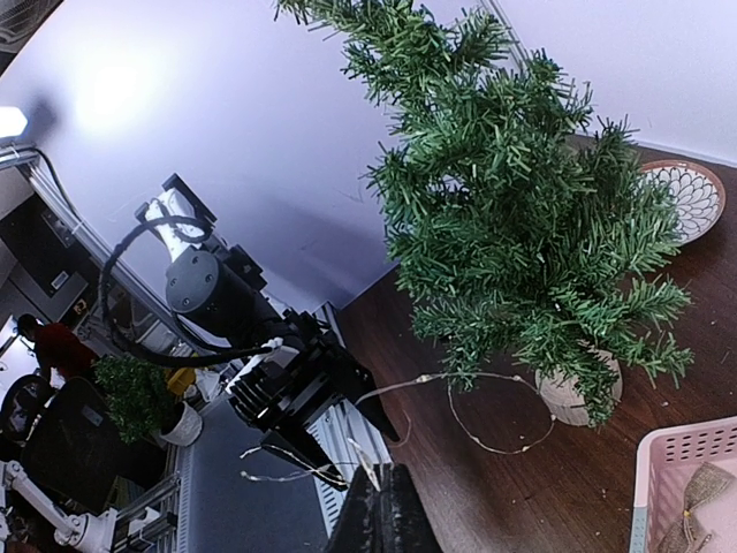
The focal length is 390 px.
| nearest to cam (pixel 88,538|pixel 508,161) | pixel 508,161 |
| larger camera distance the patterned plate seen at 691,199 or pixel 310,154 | pixel 310,154 |
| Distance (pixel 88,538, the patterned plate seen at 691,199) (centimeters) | 139.3 |
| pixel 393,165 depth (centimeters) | 21.3 |
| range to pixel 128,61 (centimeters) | 57.6 |
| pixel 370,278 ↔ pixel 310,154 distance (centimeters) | 31.1 |
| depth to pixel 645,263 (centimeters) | 22.9 |
